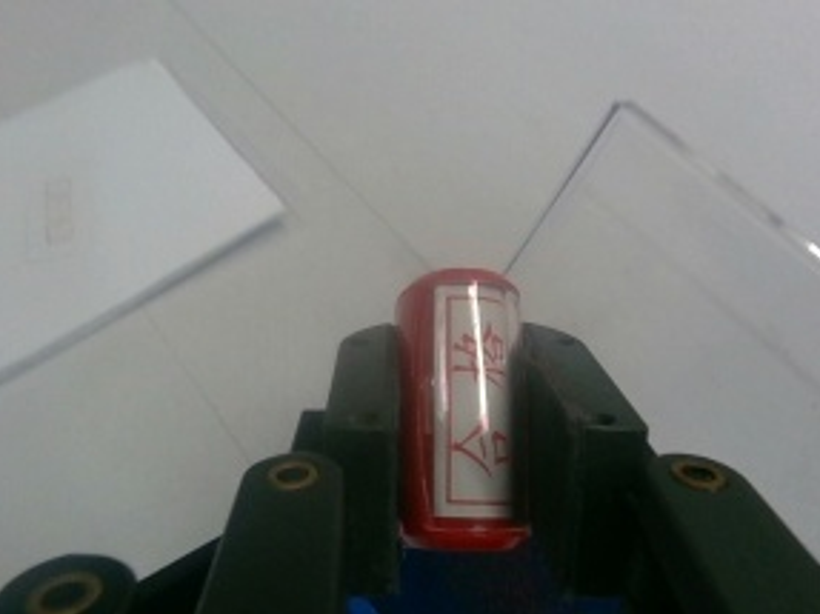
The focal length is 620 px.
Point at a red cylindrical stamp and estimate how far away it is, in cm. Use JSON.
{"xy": [455, 429], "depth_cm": 9.3}
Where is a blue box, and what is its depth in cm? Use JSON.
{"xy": [484, 612], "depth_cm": 16.4}
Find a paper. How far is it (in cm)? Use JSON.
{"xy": [12, 287], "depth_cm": 21.3}
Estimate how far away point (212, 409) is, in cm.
20.0
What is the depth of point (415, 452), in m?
0.093
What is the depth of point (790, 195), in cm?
25.9
